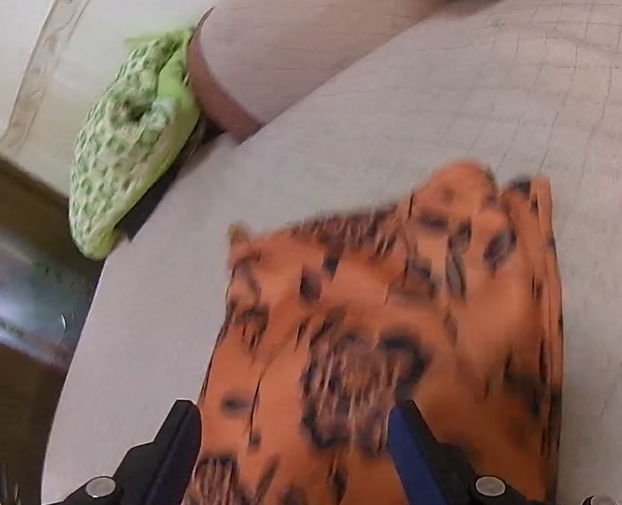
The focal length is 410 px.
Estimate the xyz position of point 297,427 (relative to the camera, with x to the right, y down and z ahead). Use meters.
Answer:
(-0.007, 0.090, 0.196)

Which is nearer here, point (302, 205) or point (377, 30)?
point (302, 205)

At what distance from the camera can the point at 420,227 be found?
208 mm

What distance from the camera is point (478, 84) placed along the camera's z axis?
0.330 m

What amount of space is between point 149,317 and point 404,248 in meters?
0.486

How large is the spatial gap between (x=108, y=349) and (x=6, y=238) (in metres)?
0.843

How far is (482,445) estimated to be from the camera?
128 mm

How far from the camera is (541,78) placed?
274 millimetres

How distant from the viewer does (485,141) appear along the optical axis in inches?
11.39

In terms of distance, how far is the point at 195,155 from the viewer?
0.843 m

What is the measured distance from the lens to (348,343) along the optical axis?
7.99 inches

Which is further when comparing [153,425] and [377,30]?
[377,30]

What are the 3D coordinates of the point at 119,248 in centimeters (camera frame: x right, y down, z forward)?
(-47.5, -1.8, 93.8)

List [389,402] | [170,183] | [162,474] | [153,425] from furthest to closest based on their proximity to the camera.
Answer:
[170,183] > [153,425] > [389,402] > [162,474]

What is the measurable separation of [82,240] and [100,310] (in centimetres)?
18.9

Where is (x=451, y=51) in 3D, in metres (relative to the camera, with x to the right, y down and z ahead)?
(0.156, -0.225, 0.393)

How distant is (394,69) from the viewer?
0.463 meters

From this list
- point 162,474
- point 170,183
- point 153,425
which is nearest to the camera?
point 162,474

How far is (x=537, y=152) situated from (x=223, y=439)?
281mm

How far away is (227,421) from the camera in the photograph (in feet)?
0.763

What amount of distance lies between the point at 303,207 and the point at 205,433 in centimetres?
25.5

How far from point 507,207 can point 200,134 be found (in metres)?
0.736
